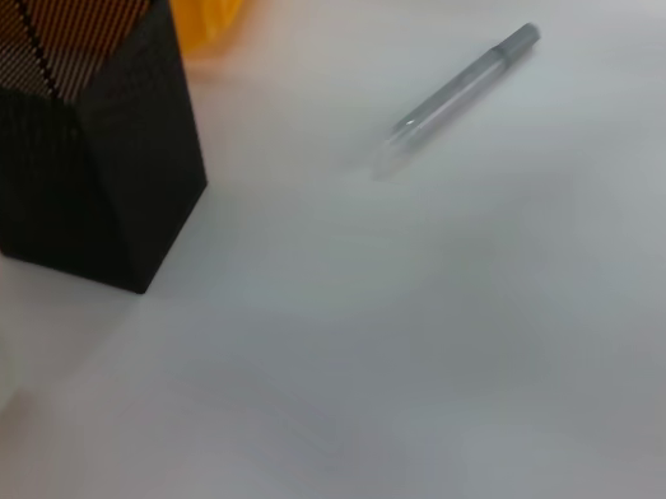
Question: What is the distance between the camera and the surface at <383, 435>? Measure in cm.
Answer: approx. 29.6 cm

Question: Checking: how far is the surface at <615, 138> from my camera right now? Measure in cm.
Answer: approx. 39.7 cm

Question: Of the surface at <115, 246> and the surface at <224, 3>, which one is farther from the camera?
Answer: the surface at <224, 3>

